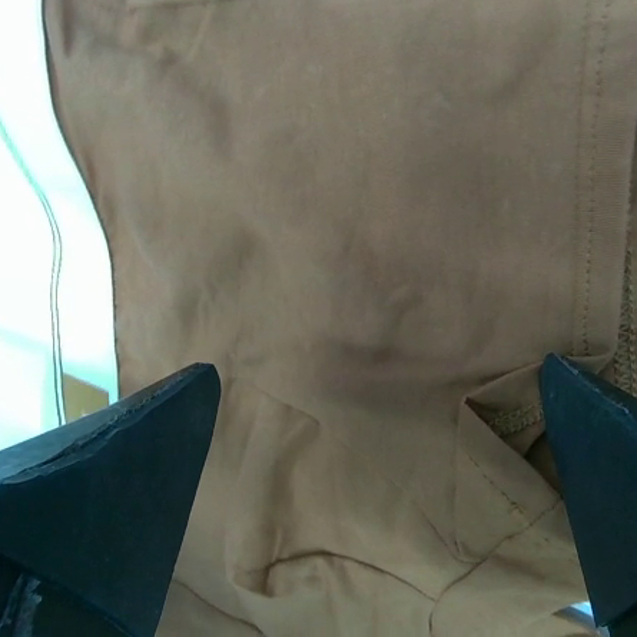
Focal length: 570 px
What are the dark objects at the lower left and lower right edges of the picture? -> Gripper fingers
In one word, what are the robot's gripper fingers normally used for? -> Grasping
what's the forward distance to the spot at (x=367, y=208) from the fingertips along the gripper's axis -> That'd be 41mm.
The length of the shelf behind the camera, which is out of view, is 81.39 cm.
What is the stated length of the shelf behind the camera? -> The stated length of the shelf is 81.39 cm.
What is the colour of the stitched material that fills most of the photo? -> The stitched material is brown.
